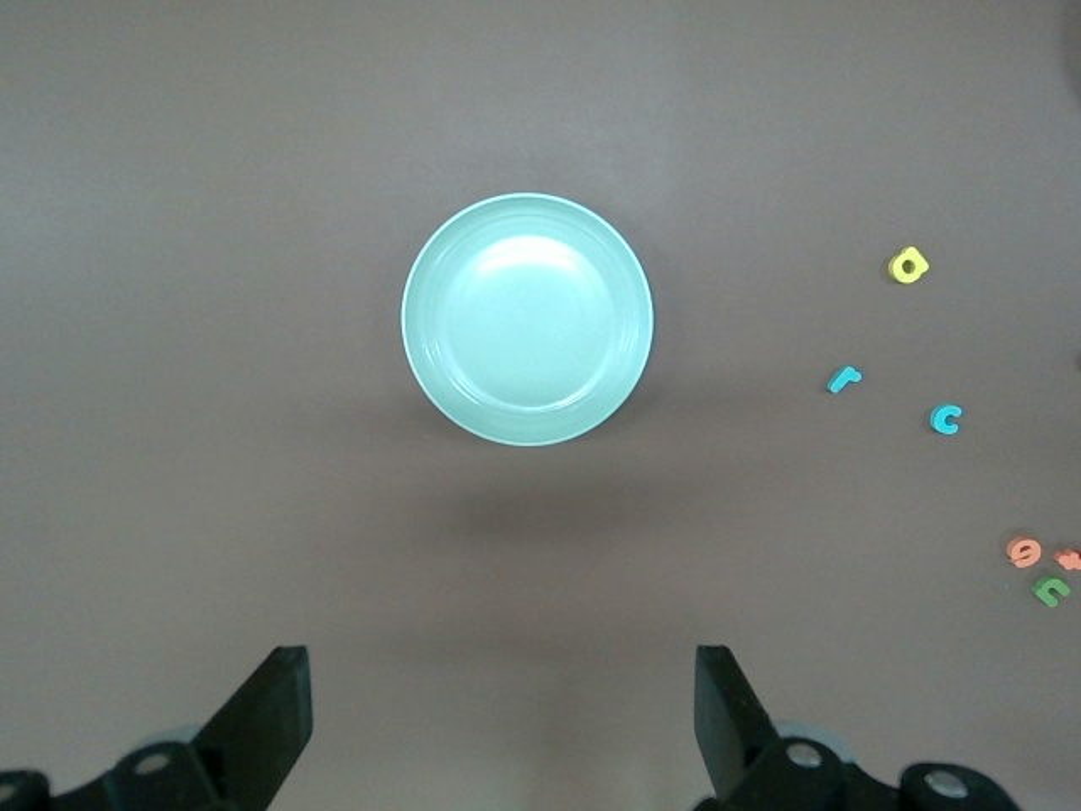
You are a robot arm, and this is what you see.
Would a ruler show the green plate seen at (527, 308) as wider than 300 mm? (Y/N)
N

